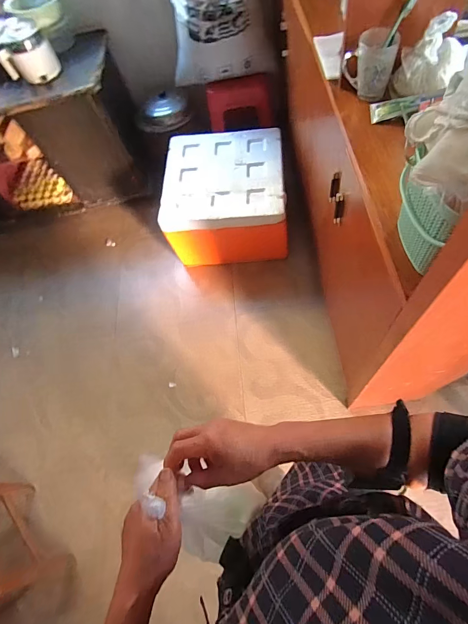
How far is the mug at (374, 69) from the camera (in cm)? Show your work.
Opposite edges: (385, 27), (361, 100)
Physical span: about 17.5 cm
Apparent span = sqrt((385 - 361)^2 + (100 - 27)^2) = 77 px
Focal length: about 330 px
Distance = focal length * physical span / apparent span = 330 * 17.5 / 77 = 75.0 cm
